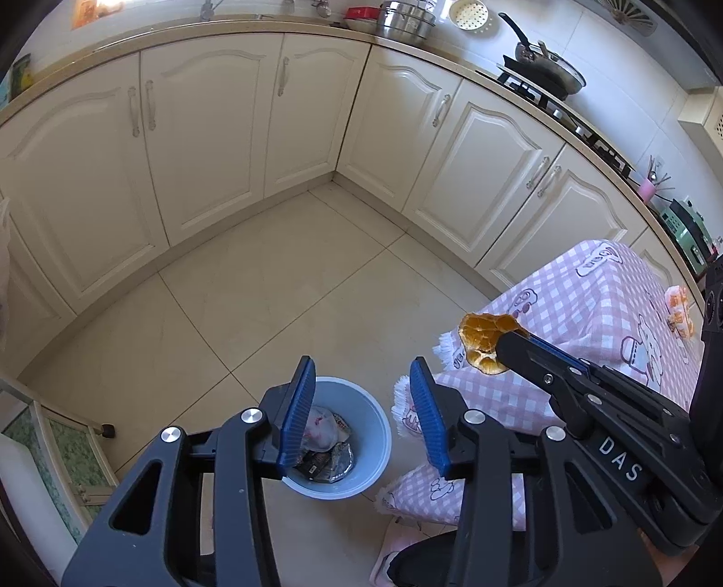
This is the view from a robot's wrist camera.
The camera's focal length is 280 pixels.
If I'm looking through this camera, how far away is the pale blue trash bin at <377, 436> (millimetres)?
530
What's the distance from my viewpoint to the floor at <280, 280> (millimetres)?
957
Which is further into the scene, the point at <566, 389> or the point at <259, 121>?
point at <259, 121>
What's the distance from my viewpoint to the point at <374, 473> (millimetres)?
453
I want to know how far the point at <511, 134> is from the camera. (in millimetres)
733
